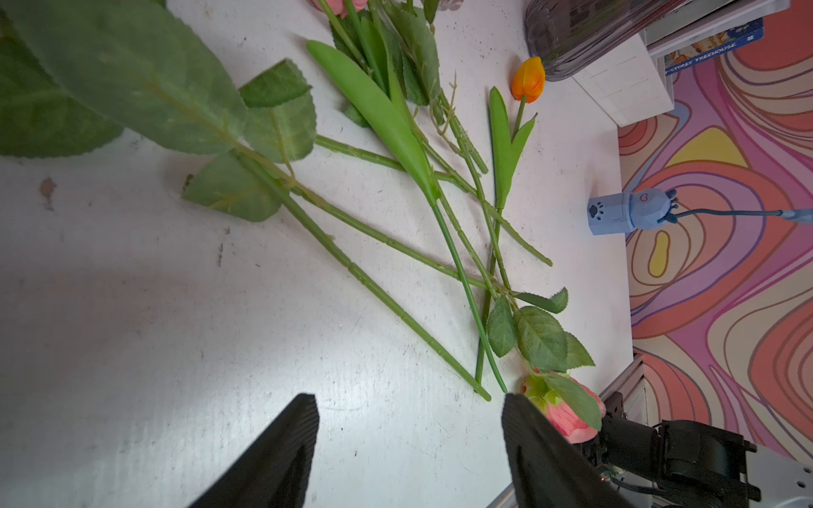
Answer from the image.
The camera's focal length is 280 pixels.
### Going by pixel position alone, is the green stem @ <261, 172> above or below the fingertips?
above

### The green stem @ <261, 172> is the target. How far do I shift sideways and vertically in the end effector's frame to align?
left: 0.066 meters; up: 0.059 meters

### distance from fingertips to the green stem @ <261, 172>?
roughly 0.111 meters

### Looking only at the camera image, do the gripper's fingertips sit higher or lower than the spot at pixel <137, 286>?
lower

